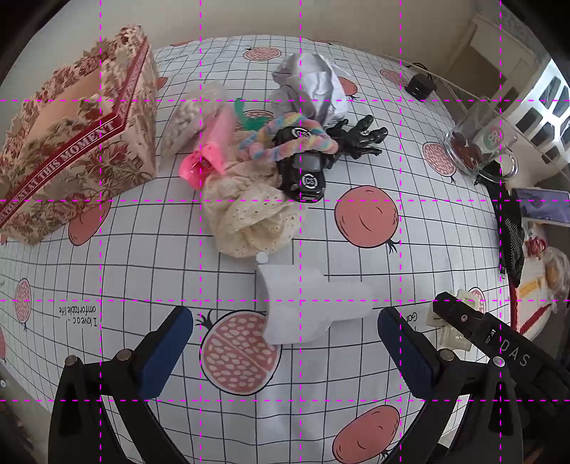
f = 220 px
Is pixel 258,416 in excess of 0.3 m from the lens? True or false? false
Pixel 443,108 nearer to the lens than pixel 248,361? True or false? false
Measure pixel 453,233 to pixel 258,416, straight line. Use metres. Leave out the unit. 0.28
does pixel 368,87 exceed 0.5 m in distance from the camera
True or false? false
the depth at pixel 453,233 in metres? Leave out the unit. 0.20
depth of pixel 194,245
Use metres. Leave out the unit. 0.17
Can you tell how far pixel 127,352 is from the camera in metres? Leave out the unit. 0.06
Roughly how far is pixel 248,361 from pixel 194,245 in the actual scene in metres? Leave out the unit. 0.10
